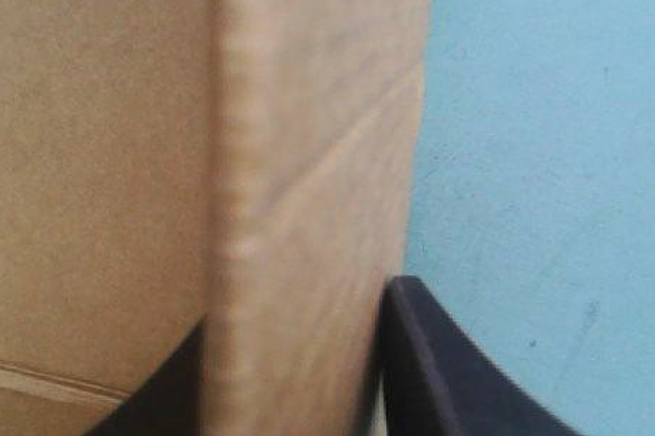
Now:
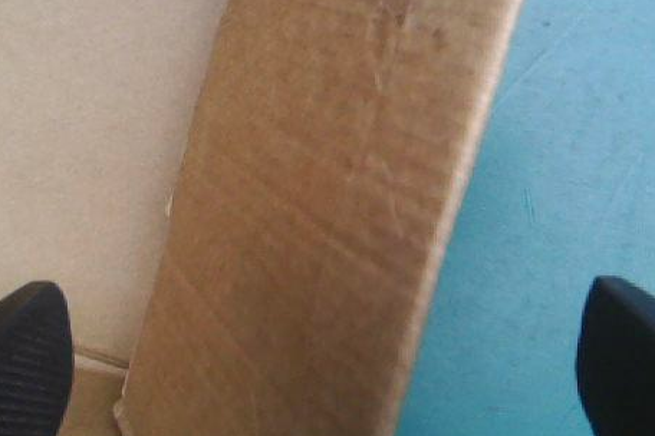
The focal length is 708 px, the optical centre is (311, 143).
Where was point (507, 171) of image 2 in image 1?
[409, 229]
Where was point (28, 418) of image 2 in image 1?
on the gripper
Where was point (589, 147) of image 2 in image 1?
[451, 220]
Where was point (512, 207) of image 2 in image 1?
[410, 247]
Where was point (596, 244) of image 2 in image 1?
[454, 271]
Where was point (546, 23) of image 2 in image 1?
[430, 158]
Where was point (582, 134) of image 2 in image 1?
[447, 213]
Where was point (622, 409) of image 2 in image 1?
on the gripper
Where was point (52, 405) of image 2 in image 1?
on the gripper
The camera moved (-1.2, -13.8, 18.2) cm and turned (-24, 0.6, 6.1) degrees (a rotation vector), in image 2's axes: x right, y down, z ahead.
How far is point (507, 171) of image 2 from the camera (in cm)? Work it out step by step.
In image 1: (409, 229)
Lens distortion: small
With the camera's turn undone = (409, 229) rotated by (24, -0.6, -6.1) degrees = (398, -85)
Parallax in y = -85 - 171 = -256 px
Pixels from centre = -85 - 143 = -228 px
Depth = (focal length × move down - pixels from centre × move ahead) / parallax = (708 × (-13.8) - (-228) × 18.2) / (-256) = (-9770.4 - (-4149.6)) / (-256) = -5620.8 / (-256) = 22.0 cm
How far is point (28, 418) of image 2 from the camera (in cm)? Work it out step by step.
In image 1: it moves with the camera, so can't triangulate
Depth ≈ 10.6 cm
